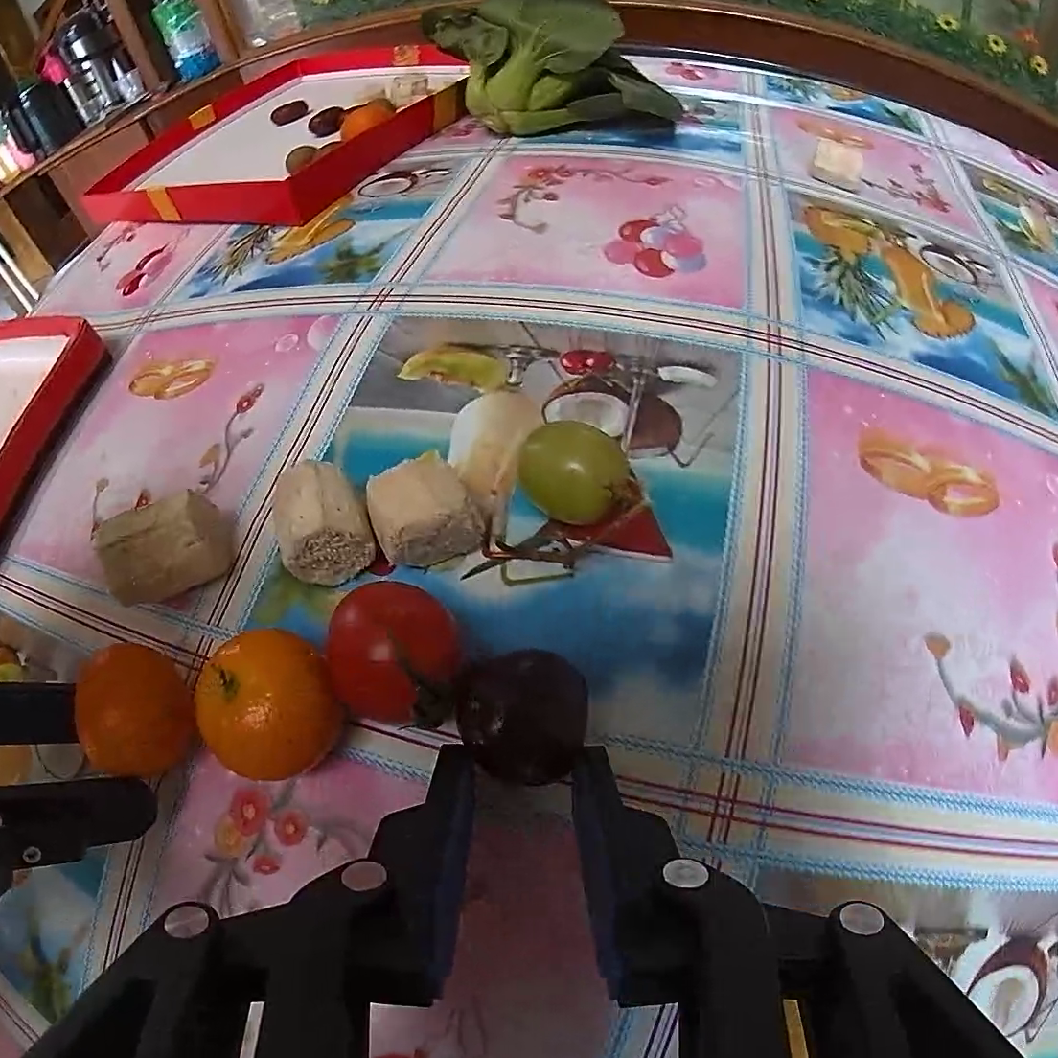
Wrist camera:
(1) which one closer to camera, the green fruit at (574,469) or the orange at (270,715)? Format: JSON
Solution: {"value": "orange"}
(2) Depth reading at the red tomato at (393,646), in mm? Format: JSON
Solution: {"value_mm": 117}
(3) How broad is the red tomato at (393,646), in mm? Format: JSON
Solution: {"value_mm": 29}
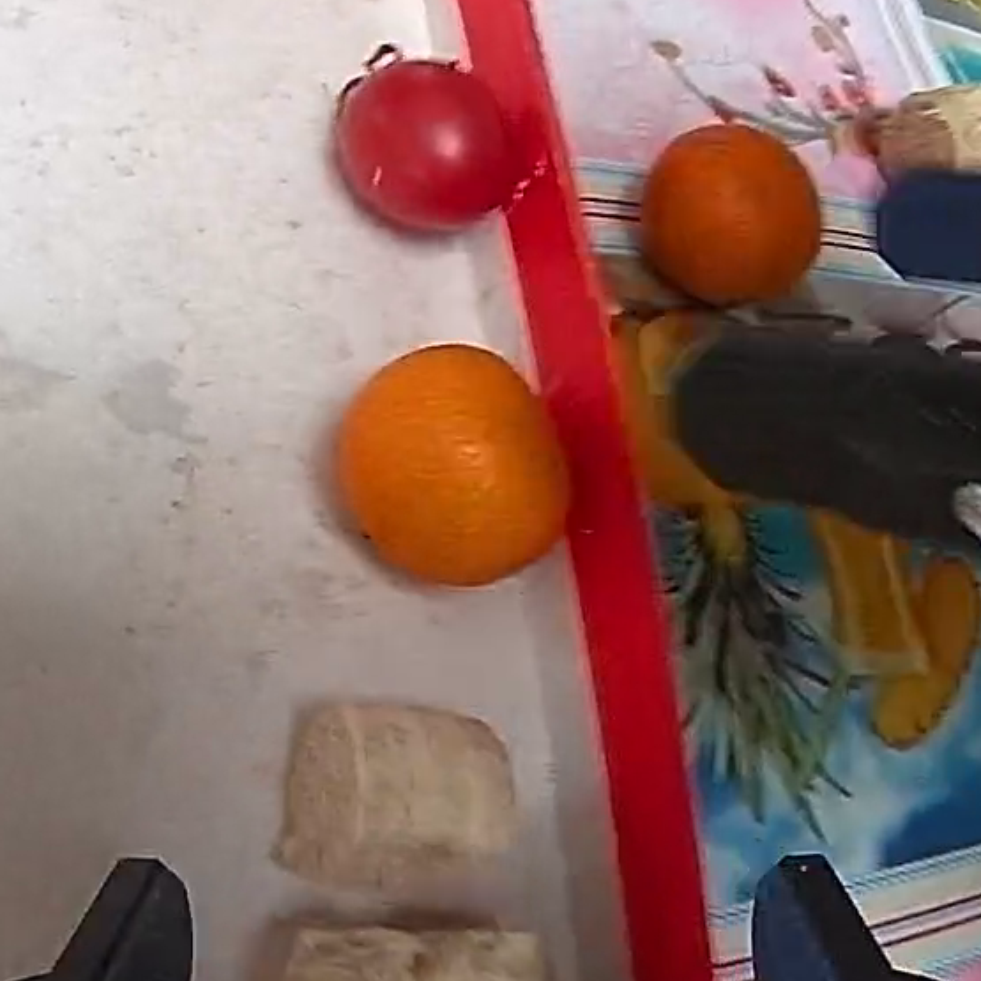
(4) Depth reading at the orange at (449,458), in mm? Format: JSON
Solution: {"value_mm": 145}
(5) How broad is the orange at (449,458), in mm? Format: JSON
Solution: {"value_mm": 31}
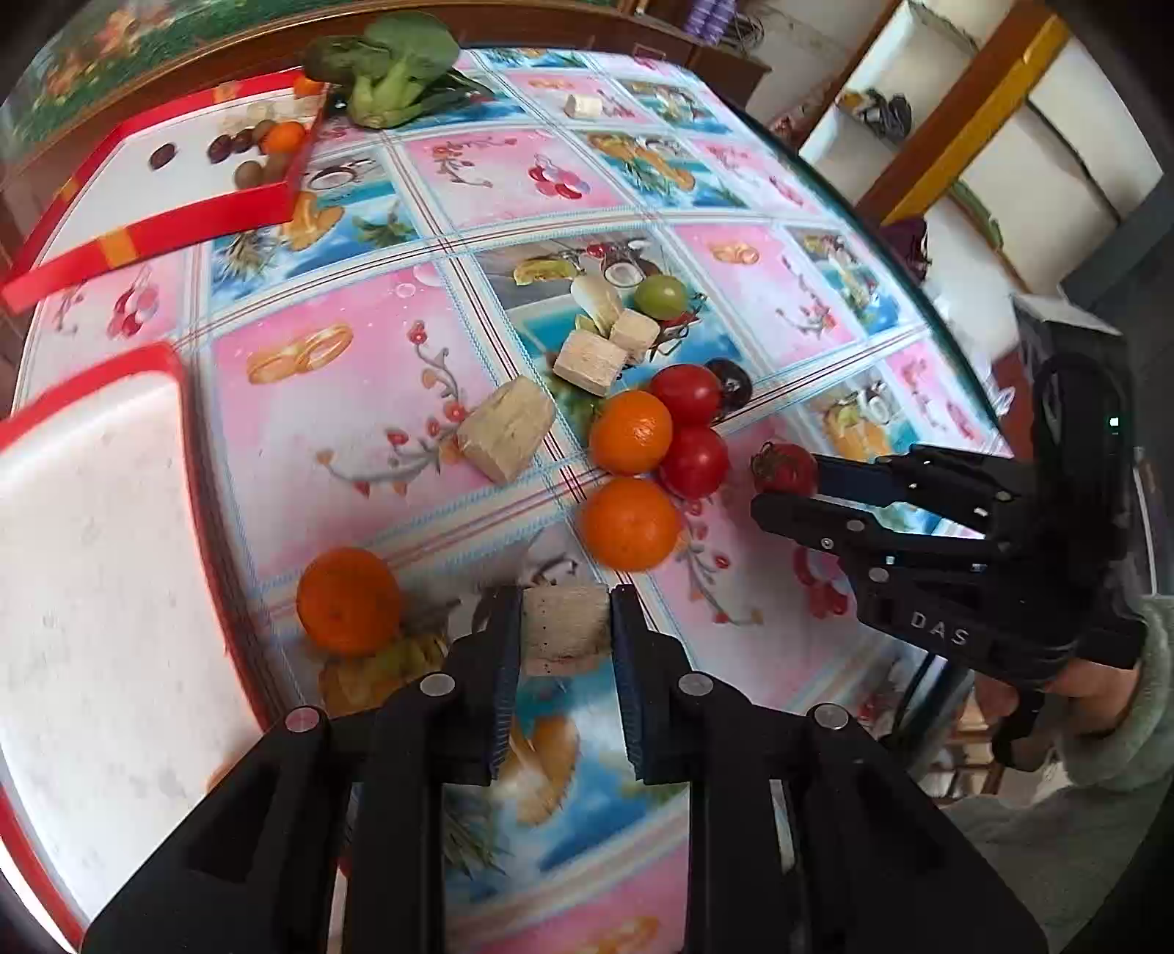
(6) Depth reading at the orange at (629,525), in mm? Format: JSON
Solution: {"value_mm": 156}
